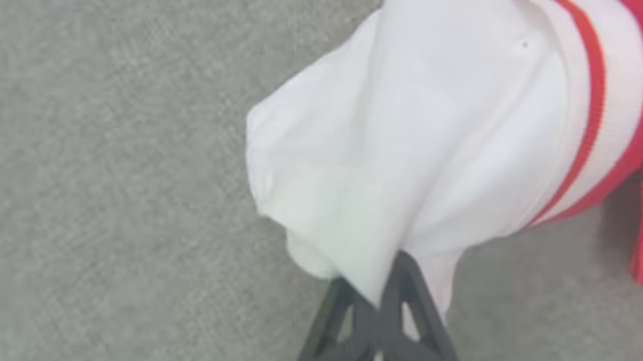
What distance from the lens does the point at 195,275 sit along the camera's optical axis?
0.565 ft

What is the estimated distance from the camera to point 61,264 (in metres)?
0.179

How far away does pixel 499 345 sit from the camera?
0.155 m

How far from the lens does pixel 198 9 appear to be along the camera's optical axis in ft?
0.667

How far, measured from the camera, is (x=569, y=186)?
0.374 ft

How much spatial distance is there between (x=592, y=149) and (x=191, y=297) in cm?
11.9

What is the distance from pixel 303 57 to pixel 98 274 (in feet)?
0.307

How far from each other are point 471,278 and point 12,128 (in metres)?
0.156

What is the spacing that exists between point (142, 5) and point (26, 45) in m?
0.042

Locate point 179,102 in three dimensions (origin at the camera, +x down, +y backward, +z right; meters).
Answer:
(-0.025, -0.192, -0.046)

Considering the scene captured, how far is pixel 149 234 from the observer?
17.8 centimetres

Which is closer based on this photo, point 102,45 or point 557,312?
point 557,312

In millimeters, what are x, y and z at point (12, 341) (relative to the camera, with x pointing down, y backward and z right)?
(48, -173, -91)

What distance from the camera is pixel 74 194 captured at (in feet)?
0.610

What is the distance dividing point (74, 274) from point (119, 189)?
0.029m

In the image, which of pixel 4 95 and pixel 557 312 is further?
pixel 4 95

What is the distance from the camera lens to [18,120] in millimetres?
198

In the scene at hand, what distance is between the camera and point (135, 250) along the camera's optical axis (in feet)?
0.581

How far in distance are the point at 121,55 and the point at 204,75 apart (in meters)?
0.030

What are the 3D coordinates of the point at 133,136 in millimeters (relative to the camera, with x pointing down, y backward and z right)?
(-14, -190, -60)
